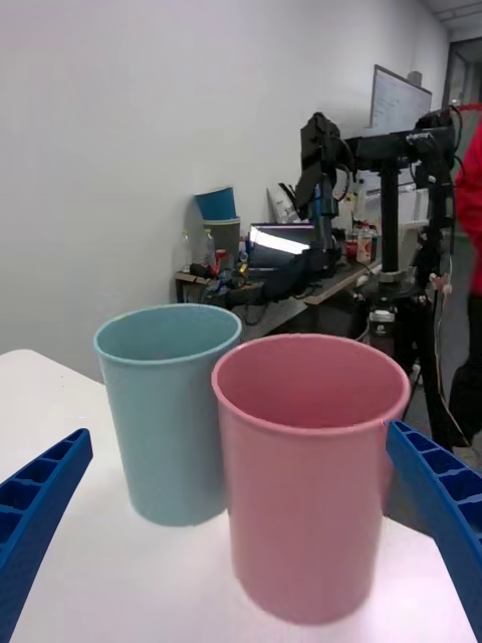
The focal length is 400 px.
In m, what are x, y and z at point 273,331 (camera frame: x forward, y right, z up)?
(2.949, 0.271, -0.048)

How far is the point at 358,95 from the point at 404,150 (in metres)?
3.192

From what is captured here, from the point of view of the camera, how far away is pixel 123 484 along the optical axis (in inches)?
20.54

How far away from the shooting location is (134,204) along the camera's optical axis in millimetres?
1691

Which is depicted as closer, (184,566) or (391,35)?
(184,566)

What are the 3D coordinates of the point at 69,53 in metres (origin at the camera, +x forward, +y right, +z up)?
(1.348, -0.581, 0.939)

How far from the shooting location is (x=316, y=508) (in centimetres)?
29.5

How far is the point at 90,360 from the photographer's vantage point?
1.673 meters

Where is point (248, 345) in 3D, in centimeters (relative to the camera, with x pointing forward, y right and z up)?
(39.5, 1.1, -2.1)

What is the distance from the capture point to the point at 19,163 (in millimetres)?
1286

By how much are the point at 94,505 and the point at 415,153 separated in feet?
2.436

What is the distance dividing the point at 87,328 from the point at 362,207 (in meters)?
2.242

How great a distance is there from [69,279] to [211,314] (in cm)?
120.1

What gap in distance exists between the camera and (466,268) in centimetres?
437.5

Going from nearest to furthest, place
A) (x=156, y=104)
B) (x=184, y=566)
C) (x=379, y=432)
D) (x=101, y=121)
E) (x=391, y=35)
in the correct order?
(x=379, y=432), (x=184, y=566), (x=101, y=121), (x=156, y=104), (x=391, y=35)

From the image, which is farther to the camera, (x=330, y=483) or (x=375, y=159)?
(x=375, y=159)

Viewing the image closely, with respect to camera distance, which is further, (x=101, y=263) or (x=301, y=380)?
(x=101, y=263)

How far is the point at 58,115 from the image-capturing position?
1.357 m

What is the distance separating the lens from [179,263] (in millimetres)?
1984

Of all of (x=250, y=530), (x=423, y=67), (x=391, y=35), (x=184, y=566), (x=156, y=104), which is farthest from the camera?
(x=423, y=67)

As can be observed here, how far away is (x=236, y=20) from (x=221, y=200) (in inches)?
36.76

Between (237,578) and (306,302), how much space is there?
4.105 feet

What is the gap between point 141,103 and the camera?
1.618m
